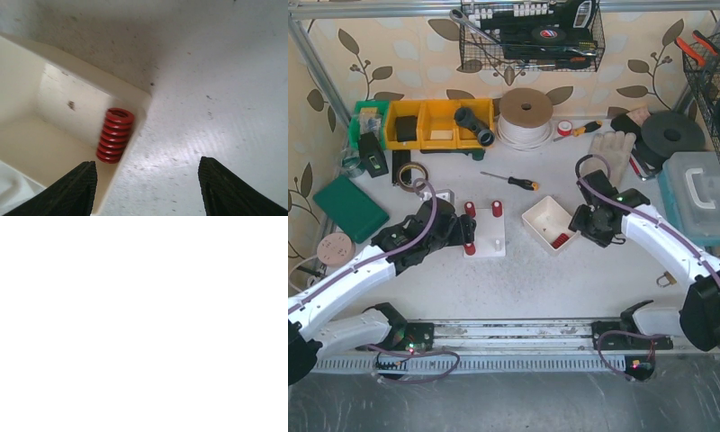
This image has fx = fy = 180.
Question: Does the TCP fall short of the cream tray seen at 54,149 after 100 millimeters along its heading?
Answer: no

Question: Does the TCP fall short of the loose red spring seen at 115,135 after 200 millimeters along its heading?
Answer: no

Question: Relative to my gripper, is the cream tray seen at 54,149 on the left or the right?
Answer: Left!

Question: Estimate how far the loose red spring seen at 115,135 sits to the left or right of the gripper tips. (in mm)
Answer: That's 30 millimeters to the left.

